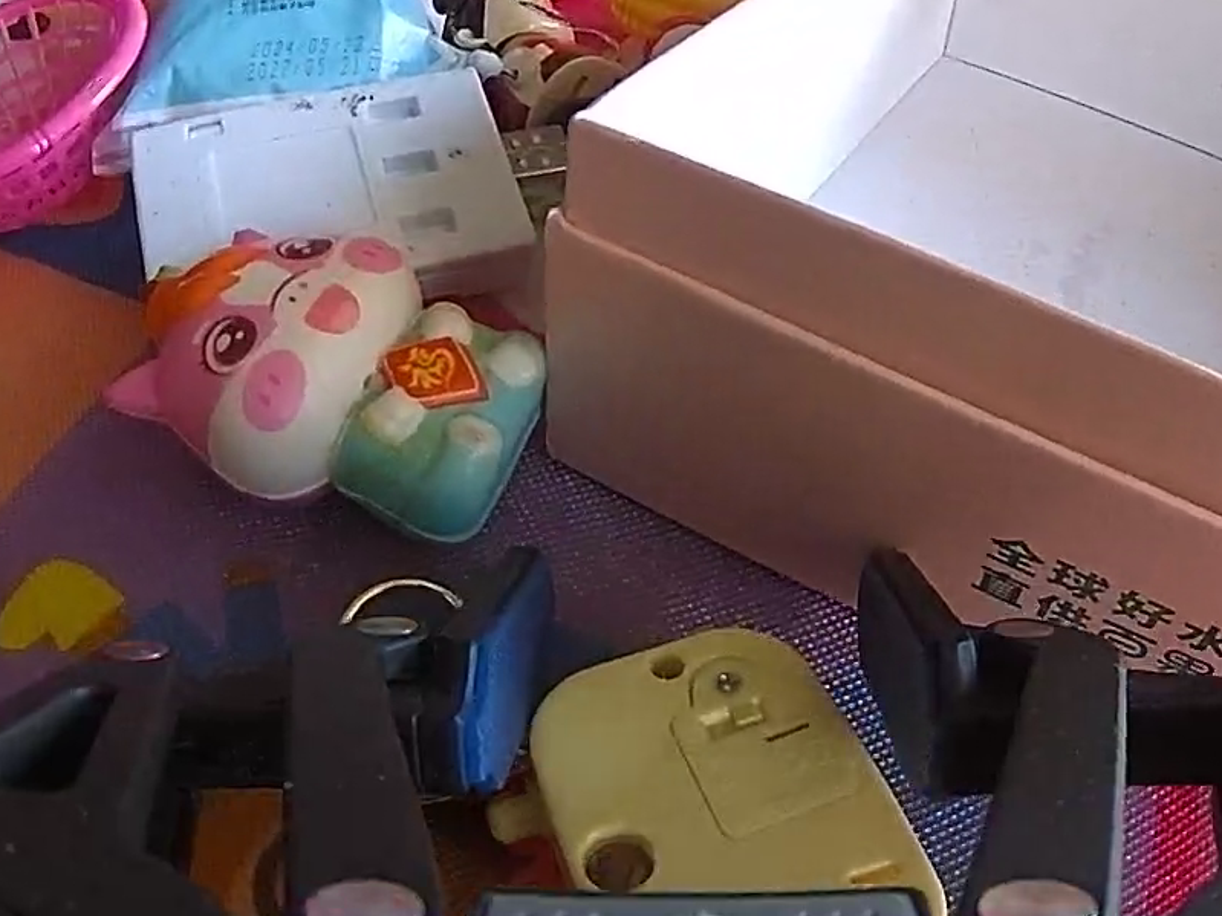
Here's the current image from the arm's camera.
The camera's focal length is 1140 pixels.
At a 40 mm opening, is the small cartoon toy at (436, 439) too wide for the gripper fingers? No
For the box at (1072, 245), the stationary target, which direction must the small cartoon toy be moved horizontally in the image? right
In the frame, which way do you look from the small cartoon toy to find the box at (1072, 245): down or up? up
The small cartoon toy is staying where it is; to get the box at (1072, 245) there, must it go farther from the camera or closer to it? closer
